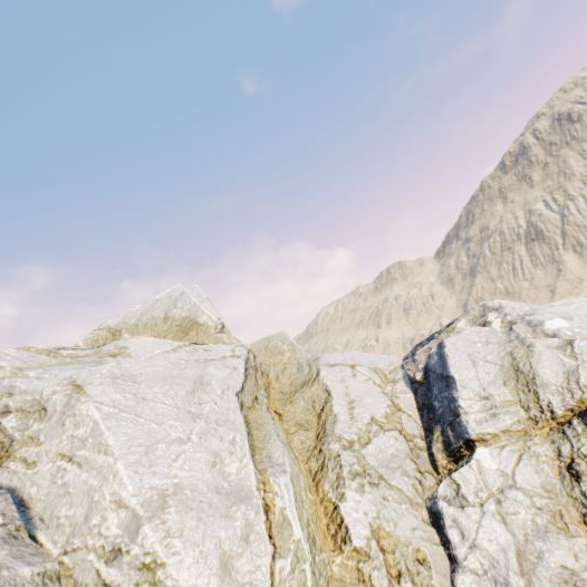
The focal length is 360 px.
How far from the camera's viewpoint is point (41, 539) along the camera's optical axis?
5.88 meters

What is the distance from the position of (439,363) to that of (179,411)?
6892 mm

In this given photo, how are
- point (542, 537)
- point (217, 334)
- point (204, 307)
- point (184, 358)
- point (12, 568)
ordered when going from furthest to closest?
point (204, 307) > point (217, 334) > point (184, 358) > point (542, 537) > point (12, 568)

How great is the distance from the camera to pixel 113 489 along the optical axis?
5.94 m

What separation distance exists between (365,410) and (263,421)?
8.99ft

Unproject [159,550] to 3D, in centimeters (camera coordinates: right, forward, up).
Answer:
(-188, 522, -360)

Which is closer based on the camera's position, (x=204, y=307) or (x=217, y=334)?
(x=217, y=334)

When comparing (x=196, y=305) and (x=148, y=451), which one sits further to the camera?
(x=196, y=305)

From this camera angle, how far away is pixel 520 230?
222 feet

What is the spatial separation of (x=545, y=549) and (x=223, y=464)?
5607 millimetres

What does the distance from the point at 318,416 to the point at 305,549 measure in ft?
12.6

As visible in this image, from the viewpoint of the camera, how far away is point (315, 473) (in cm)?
792

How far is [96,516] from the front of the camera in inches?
228

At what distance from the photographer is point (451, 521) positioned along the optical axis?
6.80 meters

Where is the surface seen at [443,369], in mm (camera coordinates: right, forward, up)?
(4065, 9555, -2062)

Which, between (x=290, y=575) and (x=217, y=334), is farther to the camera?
(x=217, y=334)

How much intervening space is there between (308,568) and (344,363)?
6102mm

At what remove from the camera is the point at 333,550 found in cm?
660

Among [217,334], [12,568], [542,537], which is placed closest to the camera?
[12,568]

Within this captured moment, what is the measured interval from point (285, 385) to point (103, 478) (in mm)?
5473

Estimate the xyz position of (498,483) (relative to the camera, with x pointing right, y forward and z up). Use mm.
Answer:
(3945, 6834, -3655)

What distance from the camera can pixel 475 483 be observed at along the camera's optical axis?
7.00 metres

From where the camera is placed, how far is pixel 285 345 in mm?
17142
